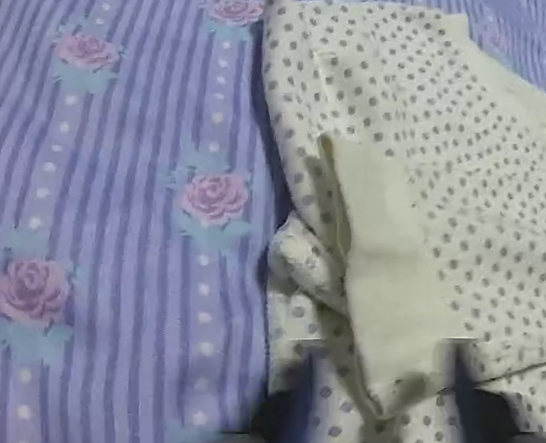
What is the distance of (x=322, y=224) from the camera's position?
0.15 metres

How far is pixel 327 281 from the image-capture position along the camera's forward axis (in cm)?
14.0

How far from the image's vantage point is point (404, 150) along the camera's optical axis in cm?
17.4

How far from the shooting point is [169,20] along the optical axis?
182 mm

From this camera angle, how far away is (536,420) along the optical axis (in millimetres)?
150

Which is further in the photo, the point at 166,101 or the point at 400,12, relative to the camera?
the point at 400,12

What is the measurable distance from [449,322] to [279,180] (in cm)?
7.2

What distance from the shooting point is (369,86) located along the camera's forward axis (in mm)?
186

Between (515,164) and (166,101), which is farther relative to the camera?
(515,164)

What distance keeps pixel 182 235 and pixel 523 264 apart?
0.416ft

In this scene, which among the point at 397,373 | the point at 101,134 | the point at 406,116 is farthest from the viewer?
the point at 406,116

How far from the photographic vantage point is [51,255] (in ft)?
0.42

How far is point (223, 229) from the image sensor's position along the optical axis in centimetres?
15.1

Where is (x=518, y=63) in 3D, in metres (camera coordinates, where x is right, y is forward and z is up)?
(0.144, 0.260, 0.097)

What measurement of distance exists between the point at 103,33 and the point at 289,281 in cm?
11.5

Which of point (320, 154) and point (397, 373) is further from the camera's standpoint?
point (320, 154)

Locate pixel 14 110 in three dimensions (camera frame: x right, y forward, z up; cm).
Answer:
(-8.8, 14.5, 3.6)

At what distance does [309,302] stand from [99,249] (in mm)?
63

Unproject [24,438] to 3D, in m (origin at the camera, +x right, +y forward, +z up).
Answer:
(-0.065, 0.104, -0.052)

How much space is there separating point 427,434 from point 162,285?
8.8 cm

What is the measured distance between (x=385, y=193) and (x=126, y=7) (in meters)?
0.12

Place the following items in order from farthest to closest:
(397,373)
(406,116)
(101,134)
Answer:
(406,116) > (101,134) > (397,373)

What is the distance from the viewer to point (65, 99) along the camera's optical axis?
153 millimetres
